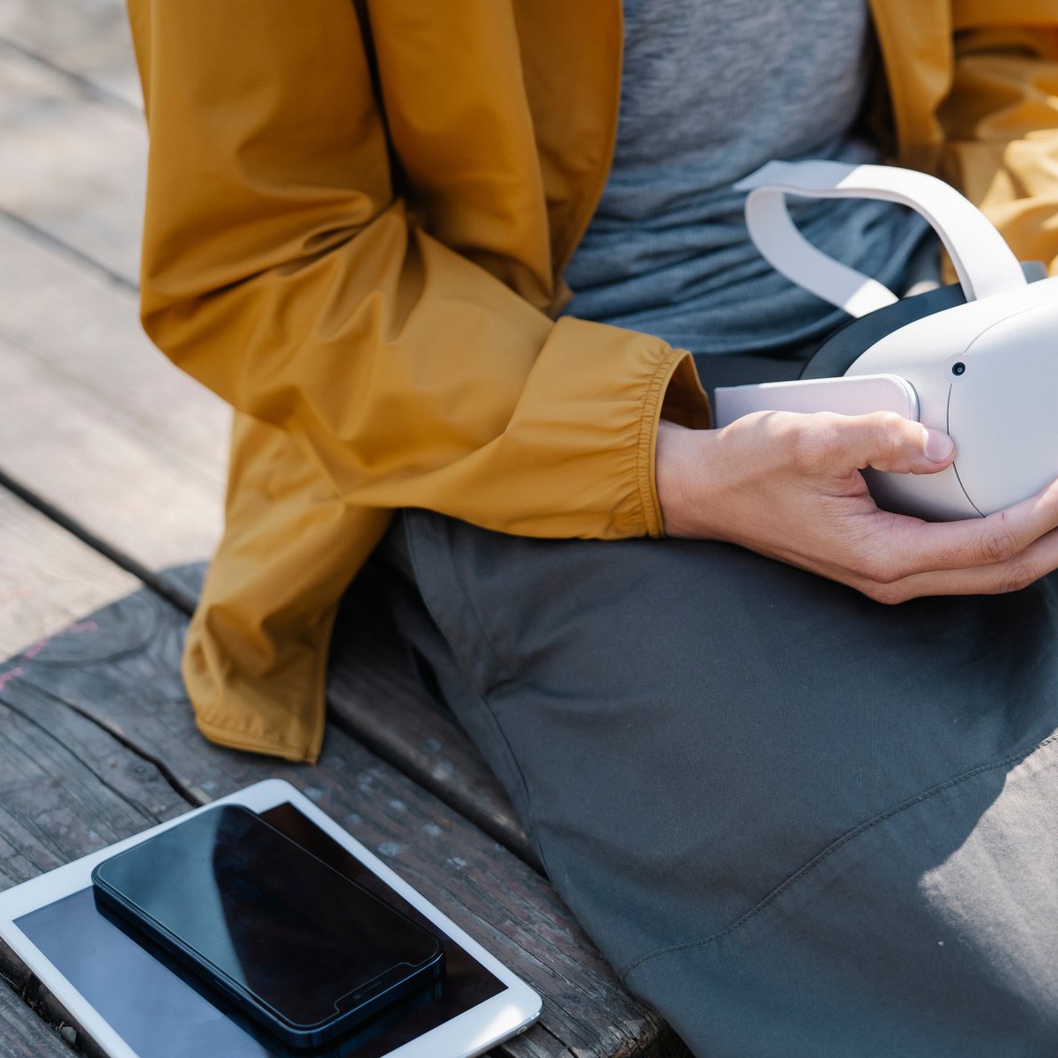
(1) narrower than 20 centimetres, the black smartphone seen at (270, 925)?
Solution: Yes.
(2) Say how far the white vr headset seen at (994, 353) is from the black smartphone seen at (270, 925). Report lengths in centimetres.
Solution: About 35.9 centimetres.
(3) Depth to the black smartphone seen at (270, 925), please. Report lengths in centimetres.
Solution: Around 85.2 centimetres.
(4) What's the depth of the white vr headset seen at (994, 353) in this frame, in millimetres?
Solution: That's 814 millimetres.
